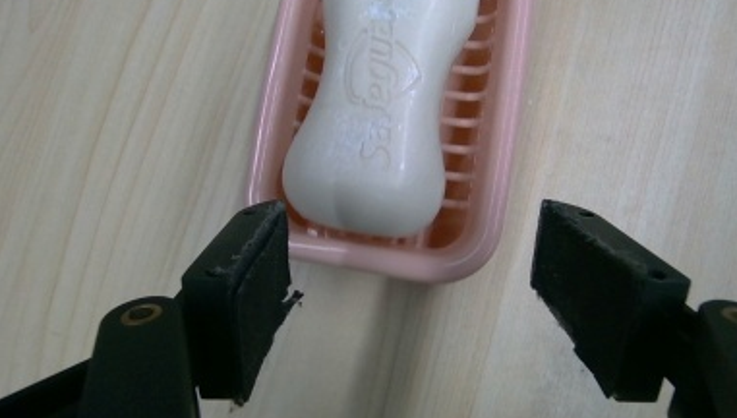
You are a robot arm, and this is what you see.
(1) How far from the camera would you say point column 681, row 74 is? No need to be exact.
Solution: 156 mm
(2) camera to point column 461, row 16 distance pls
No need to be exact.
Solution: 126 mm
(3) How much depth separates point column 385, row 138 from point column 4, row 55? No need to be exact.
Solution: 72 mm
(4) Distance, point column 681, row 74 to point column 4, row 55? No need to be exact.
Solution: 287 mm
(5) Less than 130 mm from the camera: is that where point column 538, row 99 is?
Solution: no
